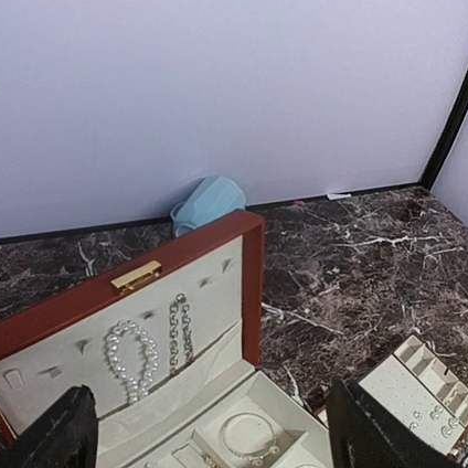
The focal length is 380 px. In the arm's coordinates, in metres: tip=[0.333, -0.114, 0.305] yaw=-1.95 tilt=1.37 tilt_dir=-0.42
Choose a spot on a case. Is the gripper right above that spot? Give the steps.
Case: at (7, 352)
Going straight down, the gripper lands: below the image
Offset right in the image ≈ -0.095 m
Offset up in the image ≈ 0.049 m
Image right, in the arm's axes = (cos(yaw), sin(yaw)) = (cos(-1.95), sin(-1.95)) = (-0.370, -0.929)
Image up, in the arm's axes = (-sin(yaw), cos(yaw)) = (0.929, -0.370)
Move = offset right · image right + offset up · image up = -0.095 · (-0.370, -0.929) + 0.049 · (0.929, -0.370) = (0.081, 0.070) m
New position = tip + move = (0.333, -0.114) + (0.081, 0.070) = (0.414, -0.044) m
Length of the move = √(0.081² + 0.070²) = 0.107 m
Lined up (within 0.02 m)? 0.107 ≥ 0.02, so no
